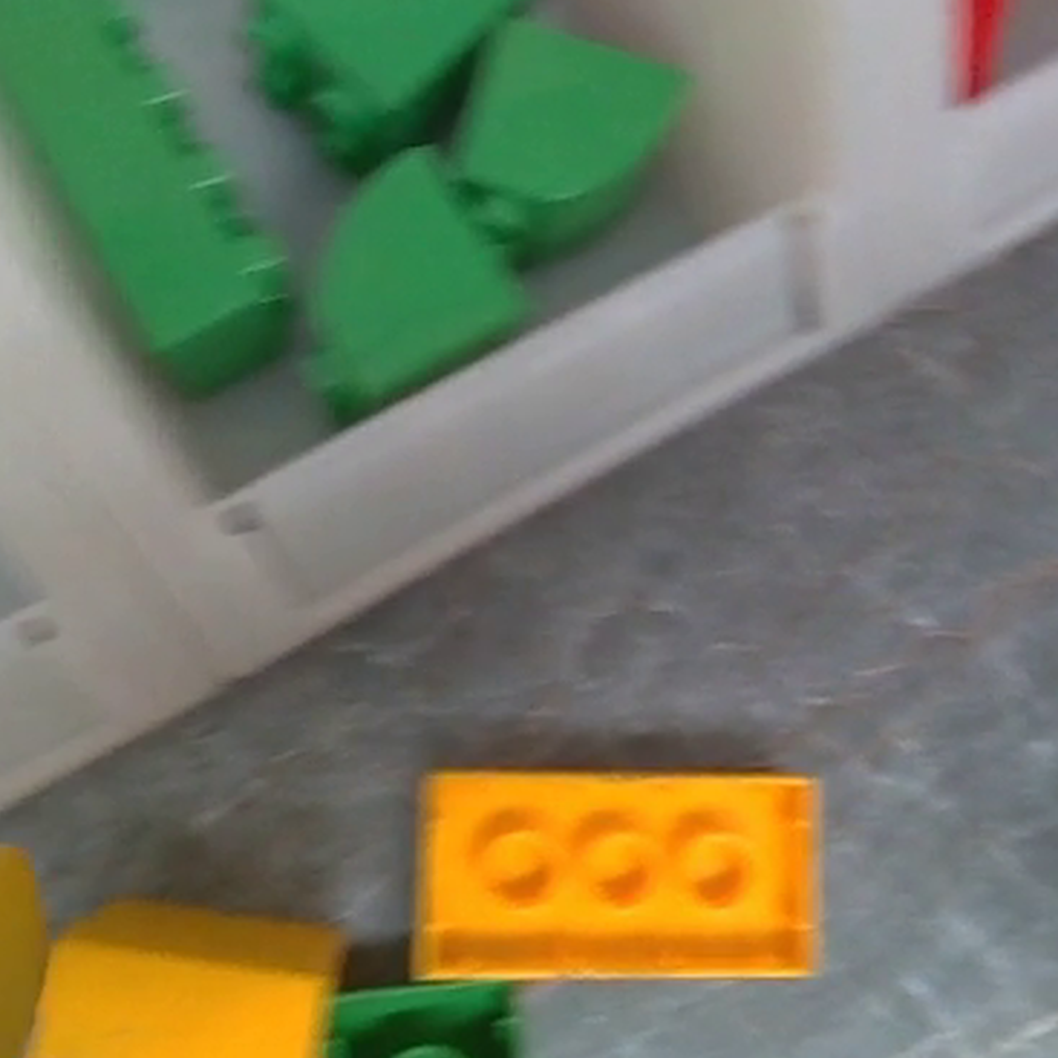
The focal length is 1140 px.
<question>If the camera image is displayed rotated a half-turn, which side, left or right, would the green lego at pixel (197, 278) be on relative to the small orange-yellow rectangular plastic brick at pixel (560, 874)?
a: left
b: right</question>
<answer>b: right</answer>
<question>Of the small orange-yellow rectangular plastic brick at pixel (560, 874) or the green brick at pixel (376, 4), which would a right-moving sweep hit last?
a: the green brick
b: the small orange-yellow rectangular plastic brick</question>
<answer>b: the small orange-yellow rectangular plastic brick</answer>
<question>To nest the green brick at pixel (376, 4) onto the green lego at pixel (197, 278), which horizontal direction must the green brick at pixel (376, 4) move as the camera sees it: left or right?
a: right
b: left</question>
<answer>b: left</answer>
<question>Viewing this photo on a small screen that starts at the top and scrolls down, which of the green brick at pixel (376, 4) or the green lego at pixel (197, 278) comes into view last?
a: the green brick
b: the green lego</question>
<answer>b: the green lego</answer>
